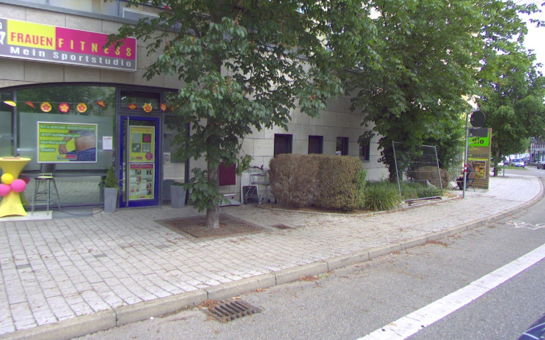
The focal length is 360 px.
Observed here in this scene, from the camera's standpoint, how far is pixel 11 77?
7.04 meters

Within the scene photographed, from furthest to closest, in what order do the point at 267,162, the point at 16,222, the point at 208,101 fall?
the point at 267,162
the point at 16,222
the point at 208,101

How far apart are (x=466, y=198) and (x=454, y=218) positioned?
16.0ft

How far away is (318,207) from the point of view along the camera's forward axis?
9.78 m

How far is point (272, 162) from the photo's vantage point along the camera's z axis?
962cm

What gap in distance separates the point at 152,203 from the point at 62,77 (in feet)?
11.4

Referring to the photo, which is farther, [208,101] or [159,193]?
[159,193]

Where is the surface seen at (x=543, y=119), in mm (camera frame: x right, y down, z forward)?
(20011, -3644, 28570)

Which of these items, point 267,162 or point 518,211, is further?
point 518,211

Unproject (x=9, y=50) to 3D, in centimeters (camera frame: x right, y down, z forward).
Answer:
(-528, -231, 682)

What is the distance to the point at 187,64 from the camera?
5.17 meters

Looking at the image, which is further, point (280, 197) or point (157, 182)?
point (280, 197)

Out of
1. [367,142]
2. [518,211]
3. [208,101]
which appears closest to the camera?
[208,101]

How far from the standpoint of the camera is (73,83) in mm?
7745

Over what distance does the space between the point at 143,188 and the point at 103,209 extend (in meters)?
1.11

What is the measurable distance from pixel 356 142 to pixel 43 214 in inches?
421

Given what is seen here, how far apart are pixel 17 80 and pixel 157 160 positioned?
11.2 feet

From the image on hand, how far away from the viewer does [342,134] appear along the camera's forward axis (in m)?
13.3

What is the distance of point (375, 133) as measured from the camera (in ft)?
41.1

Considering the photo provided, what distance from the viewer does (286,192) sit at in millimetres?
9433

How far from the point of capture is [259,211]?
8.95m

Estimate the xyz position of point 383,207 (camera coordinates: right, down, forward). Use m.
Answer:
(3.07, 1.00, 10.50)

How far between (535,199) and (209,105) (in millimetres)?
14218
